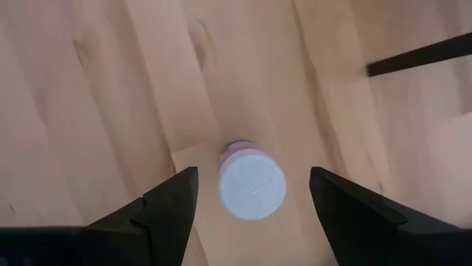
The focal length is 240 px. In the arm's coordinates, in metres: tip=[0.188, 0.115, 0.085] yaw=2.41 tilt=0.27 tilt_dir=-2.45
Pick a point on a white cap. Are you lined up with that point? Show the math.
White cap: pixel (253, 187)
Where the gripper would land: (251, 163)
Offset right in the image ~ 0.002 m
Offset up in the image ~ -0.013 m
Image right, in the arm's axes = (cos(yaw), sin(yaw)) = (cos(2.41), sin(2.41)) = (-0.744, 0.668)
Image up, in the arm's axes = (-sin(yaw), cos(yaw)) = (-0.668, -0.744)
Move = offset right * image right + offset up * image up = 0.002 * (-0.744, 0.668) + (-0.013) * (-0.668, -0.744) = (0.007, 0.011) m
Goal = tip + move = (0.188, 0.115) + (0.007, 0.011) = (0.195, 0.126) m
Length of the move = sqrt(0.007**2 + 0.011**2) = 0.013 m
Lined up (within 0.02 m)? 0.013 < 0.02, so yes
